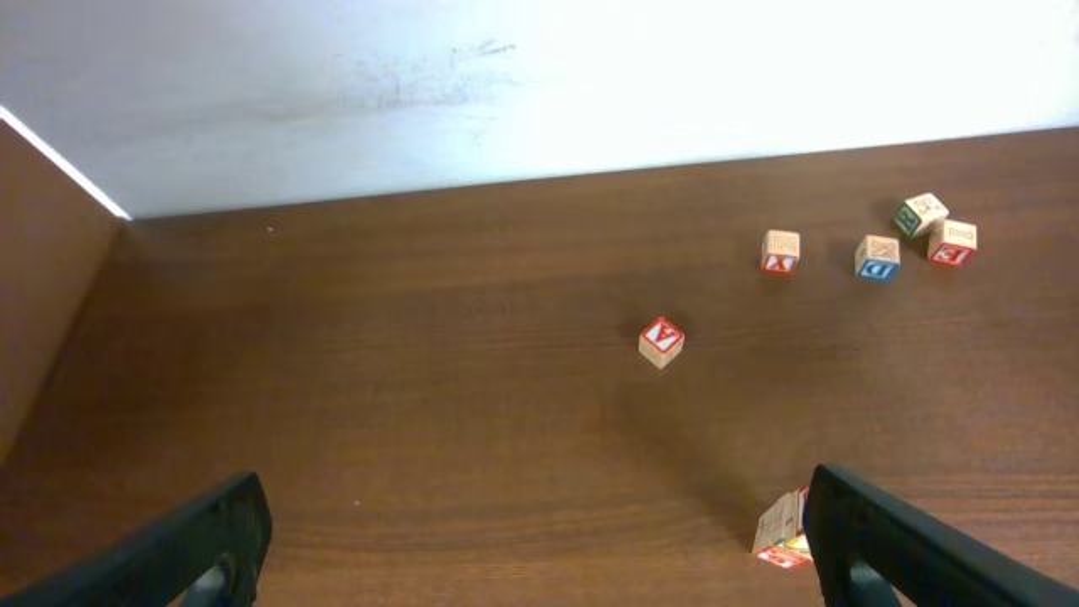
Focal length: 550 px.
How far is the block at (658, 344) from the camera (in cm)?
53.7
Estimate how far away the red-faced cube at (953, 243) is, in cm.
53.8
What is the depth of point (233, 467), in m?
0.509
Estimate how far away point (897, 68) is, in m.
0.566
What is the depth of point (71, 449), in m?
0.535
